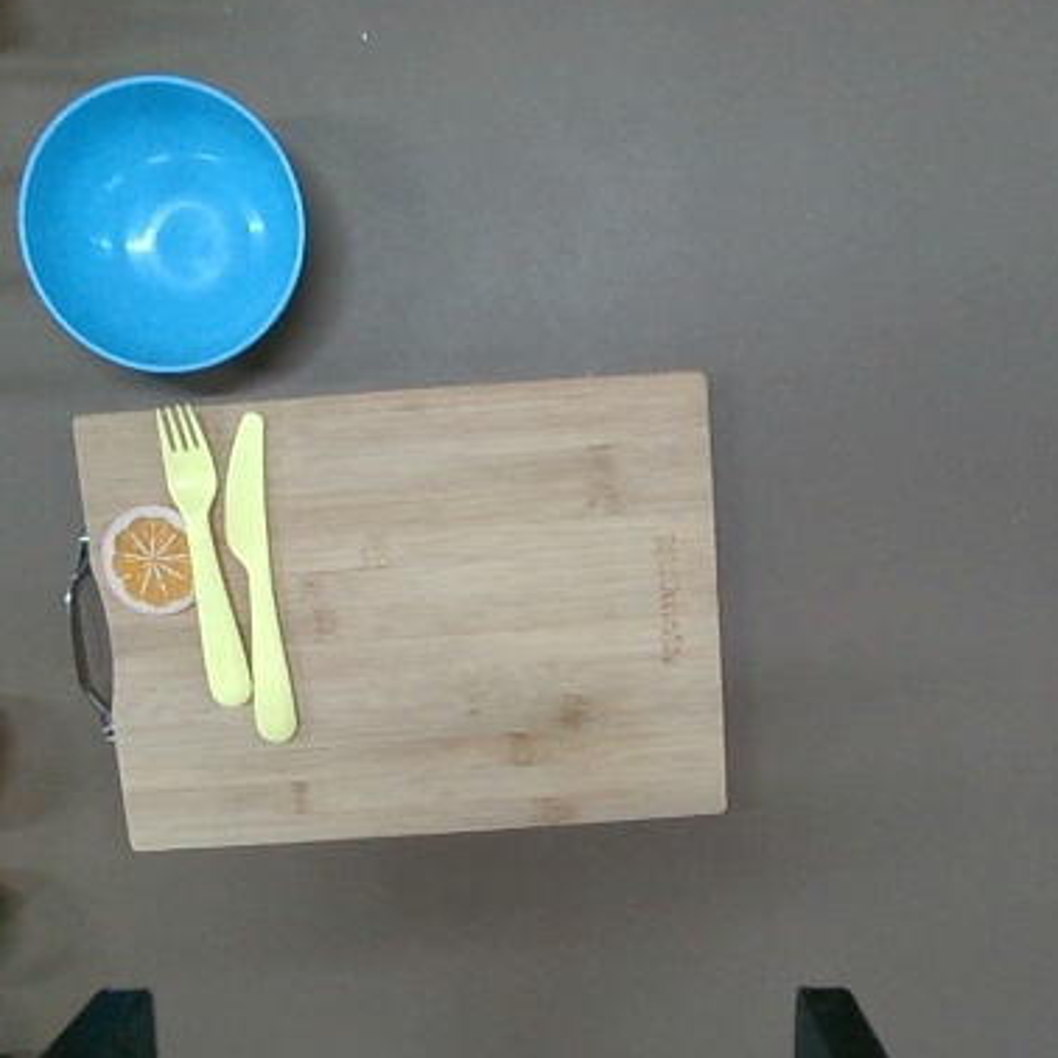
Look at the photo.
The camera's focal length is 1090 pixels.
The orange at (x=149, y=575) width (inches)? 1.8
